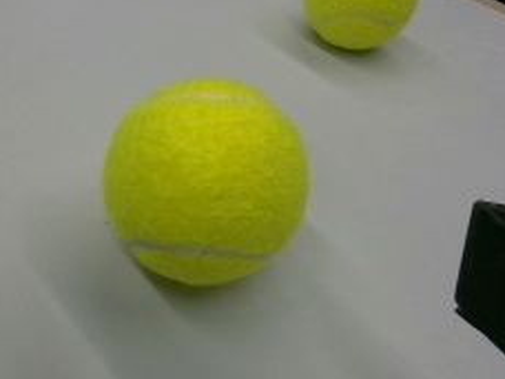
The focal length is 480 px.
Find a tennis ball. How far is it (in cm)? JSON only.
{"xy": [204, 178], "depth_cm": 12.5}
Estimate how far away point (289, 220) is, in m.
0.138
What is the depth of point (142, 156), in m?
0.132
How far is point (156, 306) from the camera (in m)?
0.161
